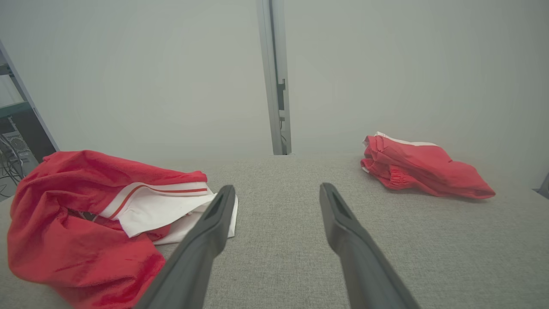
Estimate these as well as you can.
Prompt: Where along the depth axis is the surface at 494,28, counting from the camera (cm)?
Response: around 53.2 centimeters

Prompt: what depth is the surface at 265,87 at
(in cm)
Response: around 68.5 centimeters

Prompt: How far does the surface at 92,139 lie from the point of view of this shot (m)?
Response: around 0.855 meters

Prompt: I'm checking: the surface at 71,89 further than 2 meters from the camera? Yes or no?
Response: no

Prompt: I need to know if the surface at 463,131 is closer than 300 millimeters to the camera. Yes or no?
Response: no

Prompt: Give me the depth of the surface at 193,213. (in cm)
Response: around 29.3 centimeters

